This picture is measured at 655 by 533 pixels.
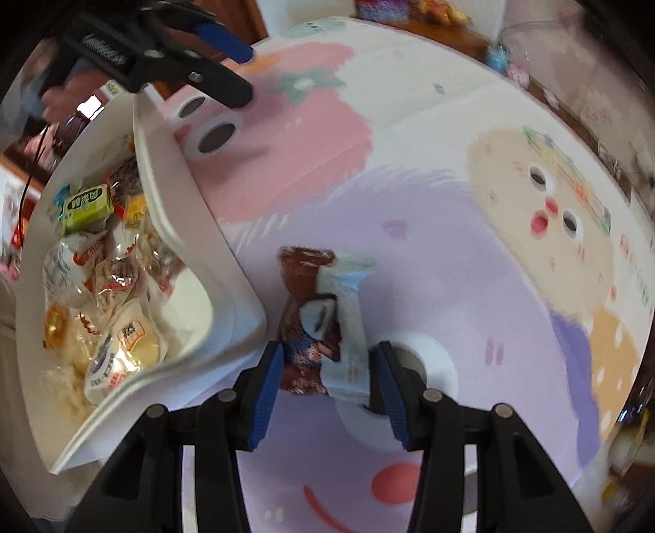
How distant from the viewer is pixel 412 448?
0.205 feet

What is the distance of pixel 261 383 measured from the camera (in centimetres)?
8.6

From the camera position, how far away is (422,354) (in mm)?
124

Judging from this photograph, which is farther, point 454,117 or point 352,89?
point 352,89

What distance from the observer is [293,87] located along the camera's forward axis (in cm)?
19.8

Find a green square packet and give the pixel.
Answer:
(86, 205)

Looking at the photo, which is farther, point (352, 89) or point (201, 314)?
point (352, 89)

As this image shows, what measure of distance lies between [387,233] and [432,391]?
9.4cm

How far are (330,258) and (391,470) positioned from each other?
12.2cm

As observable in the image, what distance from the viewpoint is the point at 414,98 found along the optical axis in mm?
173

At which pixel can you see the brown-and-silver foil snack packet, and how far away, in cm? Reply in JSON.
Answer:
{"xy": [315, 312], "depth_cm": 11.3}

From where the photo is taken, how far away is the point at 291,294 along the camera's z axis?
0.12 meters

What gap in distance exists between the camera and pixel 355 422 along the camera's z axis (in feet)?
0.39

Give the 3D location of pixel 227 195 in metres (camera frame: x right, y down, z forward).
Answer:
(-0.075, -0.065, 0.169)

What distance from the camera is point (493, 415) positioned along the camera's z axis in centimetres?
6.2

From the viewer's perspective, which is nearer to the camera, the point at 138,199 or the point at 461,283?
the point at 461,283

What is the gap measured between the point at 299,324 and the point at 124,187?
21.7 cm

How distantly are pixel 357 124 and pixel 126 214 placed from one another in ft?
0.69

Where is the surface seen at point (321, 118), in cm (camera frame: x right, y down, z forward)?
(-0.6, -13.7, 17.7)
